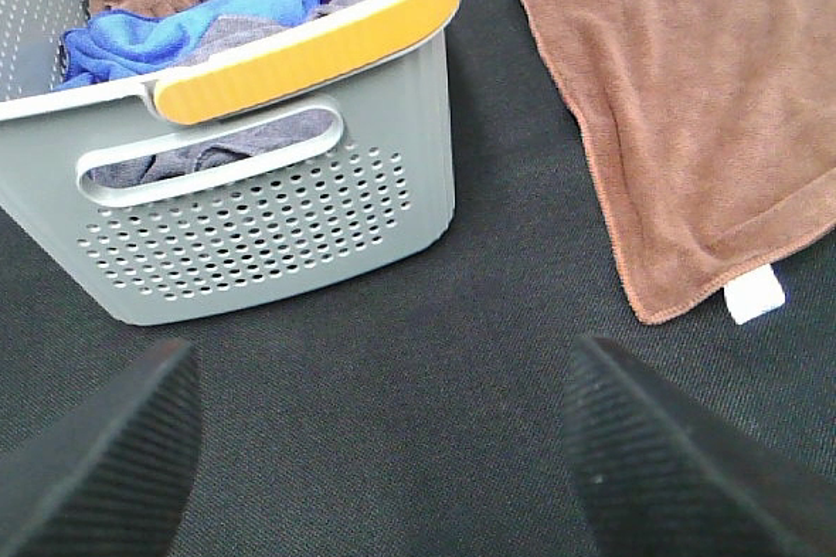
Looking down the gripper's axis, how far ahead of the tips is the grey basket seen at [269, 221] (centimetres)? 23.8 centimetres
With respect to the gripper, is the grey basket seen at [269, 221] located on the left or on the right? left
